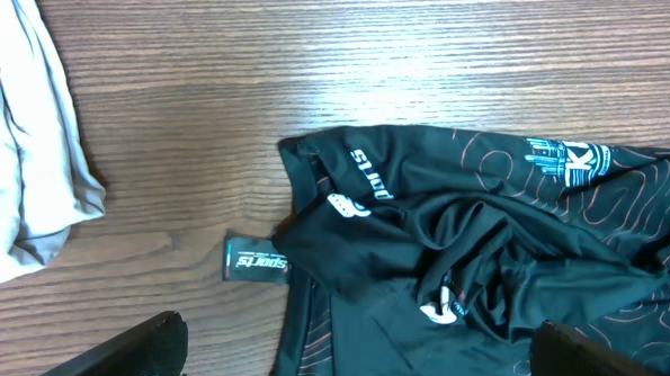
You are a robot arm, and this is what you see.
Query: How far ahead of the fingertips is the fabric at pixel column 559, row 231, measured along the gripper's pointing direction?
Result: Approximately 0.155 meters.
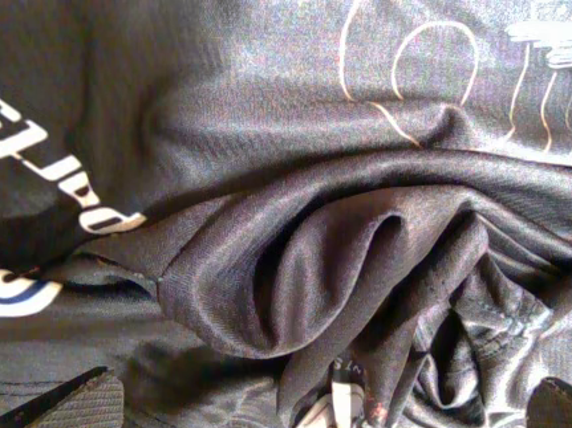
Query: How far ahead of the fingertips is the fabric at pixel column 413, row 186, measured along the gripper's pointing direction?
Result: Approximately 0.028 meters.
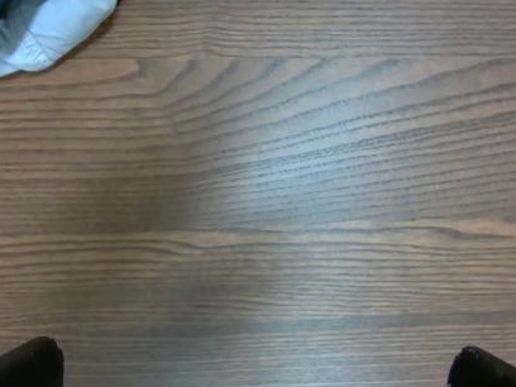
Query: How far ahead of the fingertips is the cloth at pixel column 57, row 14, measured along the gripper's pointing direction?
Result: Approximately 0.202 meters.
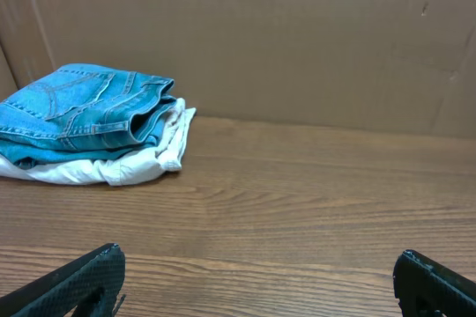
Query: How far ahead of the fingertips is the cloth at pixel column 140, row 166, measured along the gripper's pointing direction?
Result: Approximately 0.262 meters.
